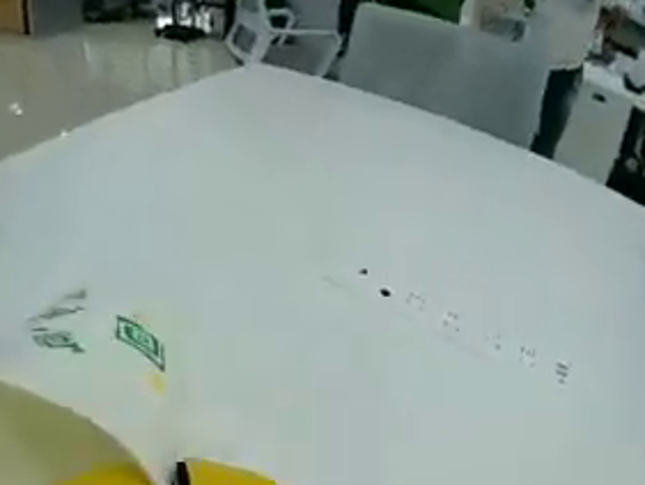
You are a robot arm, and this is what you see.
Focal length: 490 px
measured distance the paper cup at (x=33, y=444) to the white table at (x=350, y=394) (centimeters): 30.0
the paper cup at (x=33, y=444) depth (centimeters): 7.8
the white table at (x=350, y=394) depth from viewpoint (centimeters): 35.8
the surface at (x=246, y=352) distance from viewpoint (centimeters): 36.9
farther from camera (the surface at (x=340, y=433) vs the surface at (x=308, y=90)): surface at (x=308, y=90)
